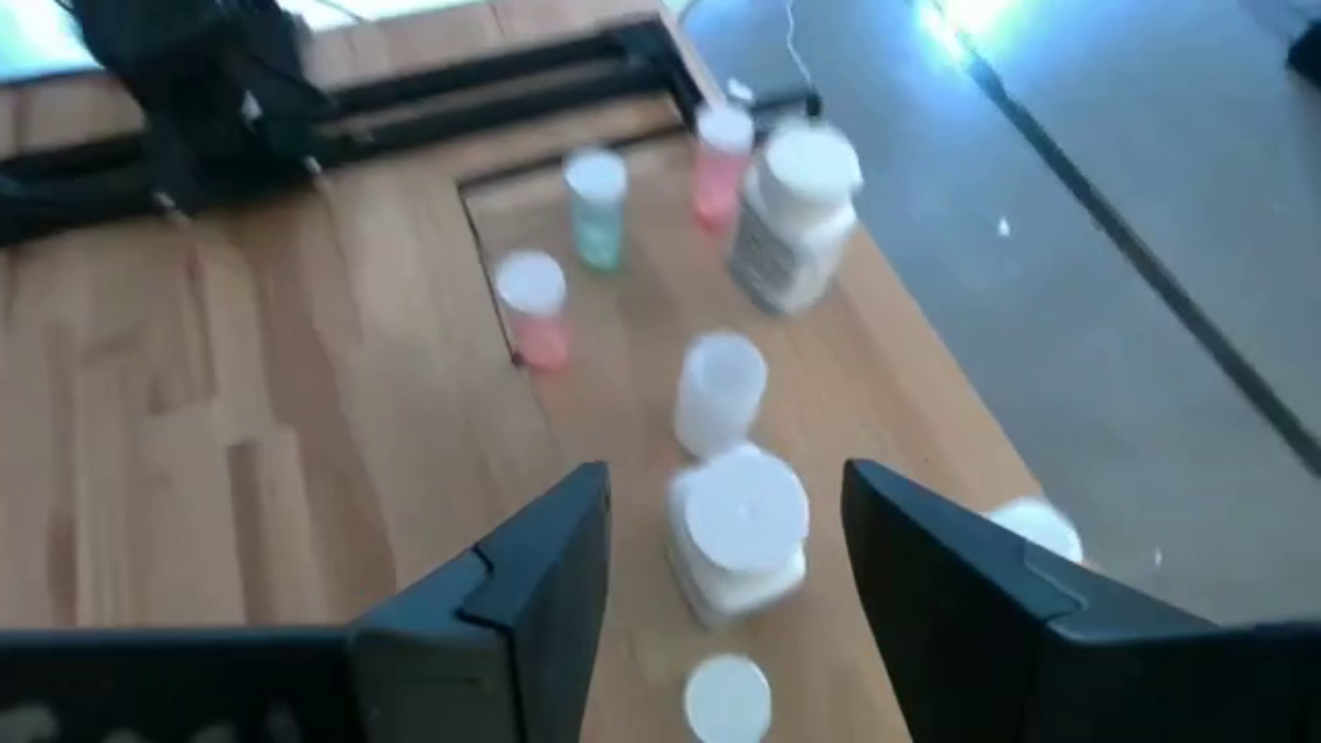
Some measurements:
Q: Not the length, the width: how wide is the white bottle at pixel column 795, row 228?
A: approx. 5.0 cm
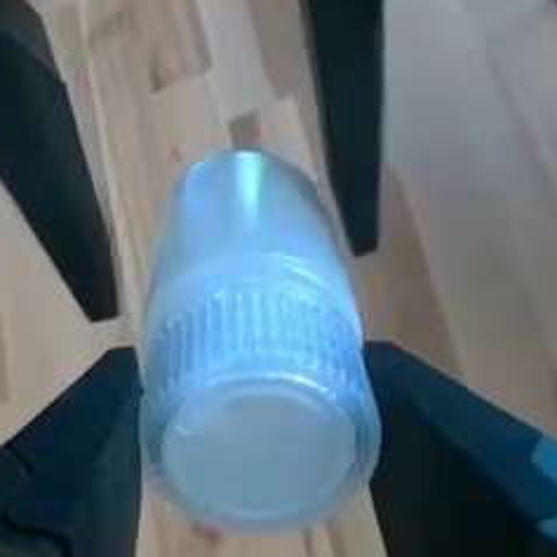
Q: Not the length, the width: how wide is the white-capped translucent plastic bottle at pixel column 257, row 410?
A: approx. 2.9 cm
